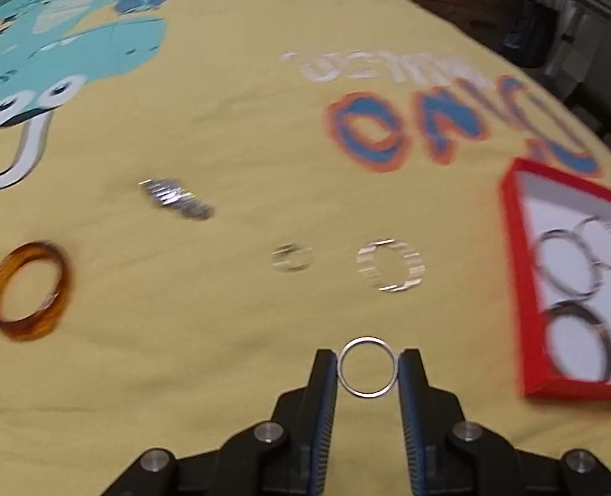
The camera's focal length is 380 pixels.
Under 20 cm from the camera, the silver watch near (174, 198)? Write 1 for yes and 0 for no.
0

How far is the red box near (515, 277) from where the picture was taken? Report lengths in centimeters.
24.4 cm.

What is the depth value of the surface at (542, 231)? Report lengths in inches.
11.1 in.

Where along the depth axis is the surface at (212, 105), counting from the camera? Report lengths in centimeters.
34.4 cm.

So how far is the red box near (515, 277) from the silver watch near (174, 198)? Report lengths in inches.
10.2 in.

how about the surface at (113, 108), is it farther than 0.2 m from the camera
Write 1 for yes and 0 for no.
1

